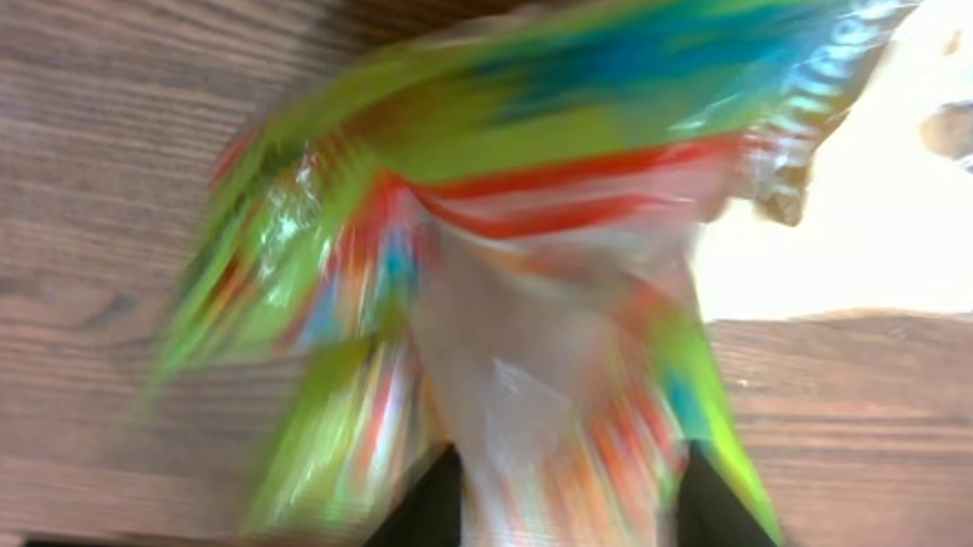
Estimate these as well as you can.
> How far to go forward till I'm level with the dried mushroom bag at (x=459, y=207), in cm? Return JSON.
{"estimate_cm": 8.8}
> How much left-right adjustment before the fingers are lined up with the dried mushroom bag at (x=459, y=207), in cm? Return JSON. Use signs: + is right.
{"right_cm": -2.8}
